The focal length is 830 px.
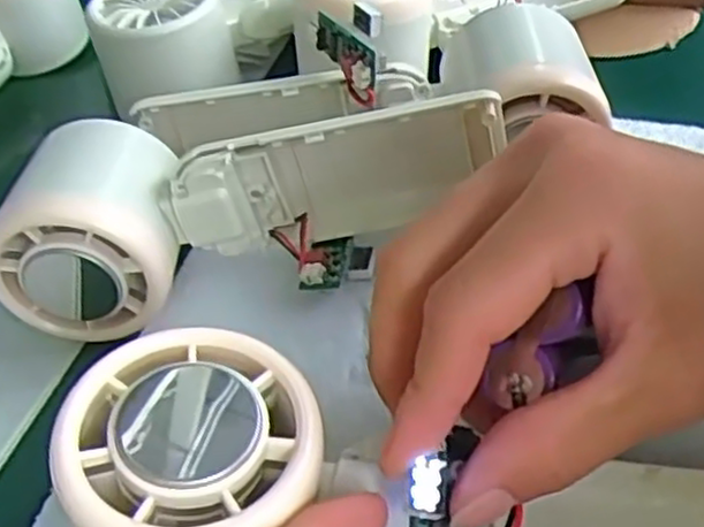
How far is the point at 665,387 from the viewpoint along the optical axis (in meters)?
0.172

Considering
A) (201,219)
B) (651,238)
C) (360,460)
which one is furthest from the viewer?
(201,219)

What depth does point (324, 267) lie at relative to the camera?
0.273 metres

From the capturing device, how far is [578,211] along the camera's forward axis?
164 millimetres

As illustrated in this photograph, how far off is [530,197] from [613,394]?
0.150ft

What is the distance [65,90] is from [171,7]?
0.125m

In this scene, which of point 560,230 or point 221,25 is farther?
point 221,25

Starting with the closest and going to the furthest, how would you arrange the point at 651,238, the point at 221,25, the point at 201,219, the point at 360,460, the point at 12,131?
the point at 651,238 → the point at 360,460 → the point at 201,219 → the point at 221,25 → the point at 12,131

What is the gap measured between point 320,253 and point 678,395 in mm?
133

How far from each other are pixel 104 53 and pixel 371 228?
147 mm

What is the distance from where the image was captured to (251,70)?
15.71 inches

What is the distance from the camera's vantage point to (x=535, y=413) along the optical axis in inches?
7.04

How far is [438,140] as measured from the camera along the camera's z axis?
0.885ft

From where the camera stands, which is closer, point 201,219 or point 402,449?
point 402,449

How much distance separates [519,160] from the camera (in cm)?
18.4

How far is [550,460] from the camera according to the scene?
0.583 feet

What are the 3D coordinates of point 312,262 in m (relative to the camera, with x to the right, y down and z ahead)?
(-0.013, 0.000, 0.274)

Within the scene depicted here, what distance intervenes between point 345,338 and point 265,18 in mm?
164

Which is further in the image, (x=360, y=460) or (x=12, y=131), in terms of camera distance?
(x=12, y=131)

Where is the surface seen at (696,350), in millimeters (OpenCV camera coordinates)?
(72, 18, 171)

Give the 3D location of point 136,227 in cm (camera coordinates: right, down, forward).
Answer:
(-6.5, -1.1, 25.6)

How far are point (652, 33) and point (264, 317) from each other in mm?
252

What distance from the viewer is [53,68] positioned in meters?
0.427
